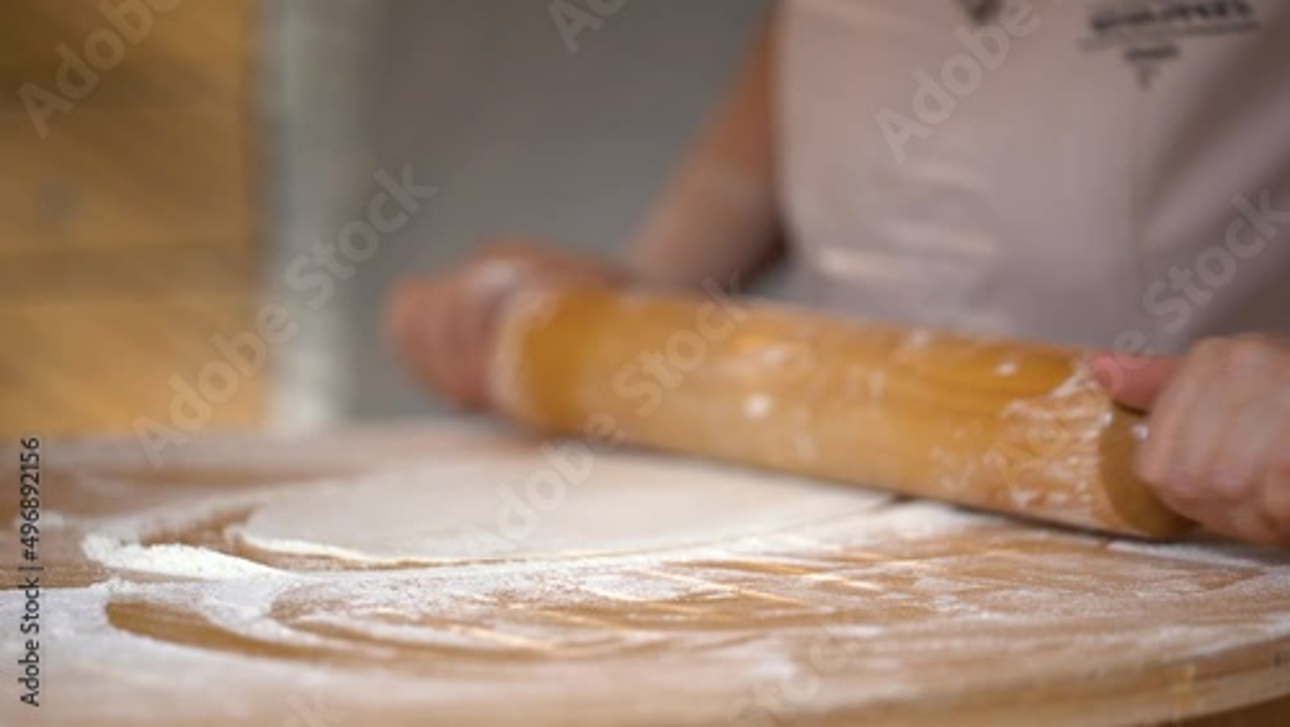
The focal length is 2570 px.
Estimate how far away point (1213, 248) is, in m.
1.186
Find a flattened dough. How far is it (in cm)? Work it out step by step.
Pixel: (537, 509)
Edges: (238, 529), (883, 498)
Apparent size = sqrt((883 - 238)**2 + (529 - 498)**2) = 646 px
Real size ~ 27.1 cm
Depth = focal length * real size / apparent size = 2570 * 27.1 / 646 = 107.8 cm
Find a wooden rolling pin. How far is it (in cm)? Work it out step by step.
Pixel: (832, 403)
Edges: (496, 341), (1182, 522)
Apparent size = sqrt((1182 - 496)**2 + (522 - 341)**2) = 709 px
Real size ~ 30.9 cm
Depth = focal length * real size / apparent size = 2570 * 30.9 / 709 = 112.0 cm
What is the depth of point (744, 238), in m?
1.466
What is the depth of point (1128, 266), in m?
1.216
